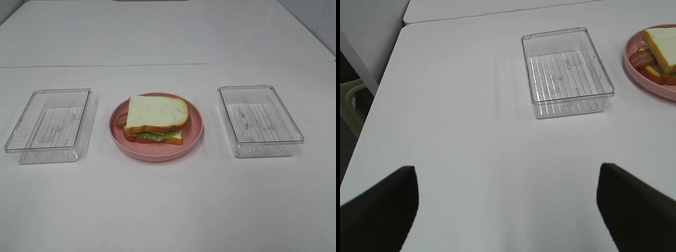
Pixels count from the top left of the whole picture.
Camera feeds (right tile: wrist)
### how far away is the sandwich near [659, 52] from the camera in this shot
About 455 mm from the camera.

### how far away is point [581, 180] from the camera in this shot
About 371 mm from the camera.

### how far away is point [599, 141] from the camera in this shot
About 409 mm from the camera.

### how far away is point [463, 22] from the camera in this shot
About 675 mm from the camera.

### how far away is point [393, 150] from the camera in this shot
About 438 mm from the camera.

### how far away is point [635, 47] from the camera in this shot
About 528 mm from the camera.

